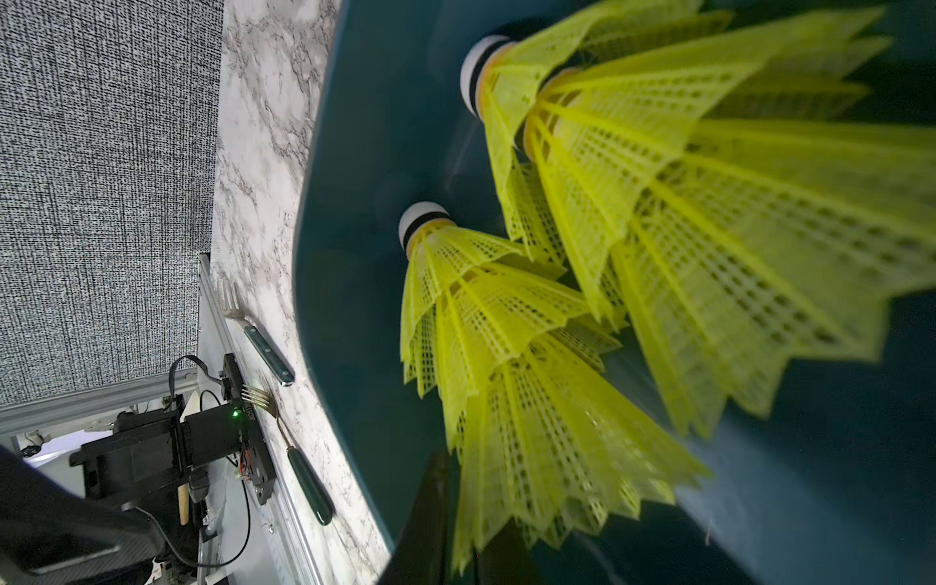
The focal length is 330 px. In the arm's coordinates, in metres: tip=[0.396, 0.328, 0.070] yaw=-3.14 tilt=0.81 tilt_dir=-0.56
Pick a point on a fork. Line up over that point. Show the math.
Fork: pixel (255, 395)
Spot straight below the gripper: (545, 408)
Error right in the picture ≈ -0.375 m
Error up in the picture ≈ -0.097 m (measured in the arm's xy plane; from this camera angle, the point appears above the landing spot)
Picture right, in the arm's axes = (cos(yaw), sin(yaw)) = (cos(-3.14), sin(-3.14)) = (-1.000, -0.002)
Picture up, in the arm's axes = (-sin(yaw), cos(yaw)) = (0.002, -1.000)
Move = error right × picture right + error up × picture up = -0.375 × (-1.000, -0.002) + (-0.097) × (0.002, -1.000) = (0.375, 0.098) m
Target = tip + move = (0.396, 0.328) + (0.375, 0.098) = (0.771, 0.426) m
Distance to move = √(0.375² + 0.098²) = 0.388 m
Already lined up (within 0.02 m)? 0.388 ≥ 0.02, so no
